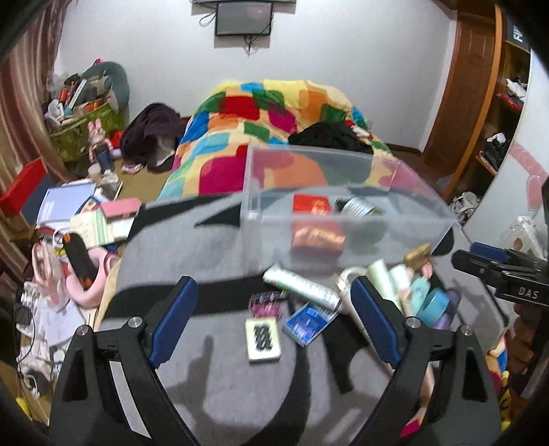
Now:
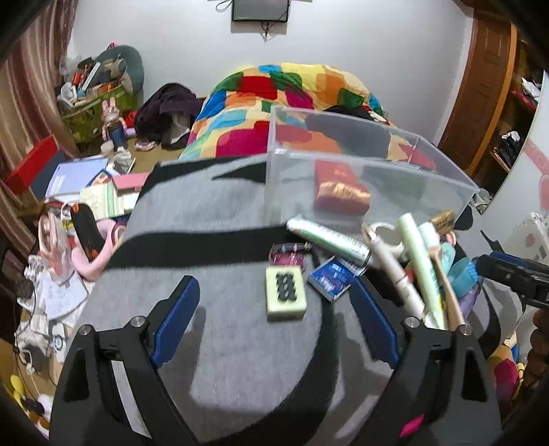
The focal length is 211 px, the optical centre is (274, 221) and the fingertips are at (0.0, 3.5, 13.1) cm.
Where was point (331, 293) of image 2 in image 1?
[303, 339]
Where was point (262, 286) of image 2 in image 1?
[243, 335]
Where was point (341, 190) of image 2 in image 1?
[315, 238]
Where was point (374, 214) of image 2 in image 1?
[349, 255]
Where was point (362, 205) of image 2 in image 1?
[335, 250]
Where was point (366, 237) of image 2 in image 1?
[336, 287]
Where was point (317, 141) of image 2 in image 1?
[299, 167]
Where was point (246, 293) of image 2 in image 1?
[230, 341]
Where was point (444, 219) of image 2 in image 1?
[420, 253]
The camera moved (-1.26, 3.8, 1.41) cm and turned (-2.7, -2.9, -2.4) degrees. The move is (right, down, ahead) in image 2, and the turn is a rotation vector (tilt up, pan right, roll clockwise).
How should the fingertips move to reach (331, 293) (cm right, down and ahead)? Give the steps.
Same point in image 1: (303, 339)
Lens distortion: too large to triangulate
Depth ≈ 13.7 cm
Right of the camera ≈ 3.9 cm
Down from the camera ≈ 5.0 cm
From the fingertips = (right, down, depth) - fingertips = (3.9, 5.0, 13.7) - (0.0, 3.5, 13.1) = (3.9, 1.5, 0.6) cm
Is that point where the fingertips would close? maybe
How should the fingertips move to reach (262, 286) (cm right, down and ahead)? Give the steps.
Same point in image 1: (243, 335)
Lens distortion: too large to triangulate
Depth ≈ 14.7 cm
Right of the camera ≈ -0.9 cm
Down from the camera ≈ 4.7 cm
From the fingertips = (right, down, depth) - fingertips = (-0.9, 4.7, 14.7) - (0.0, 3.5, 13.1) = (-0.9, 1.2, 1.6) cm
Is that point where the fingertips would close? maybe
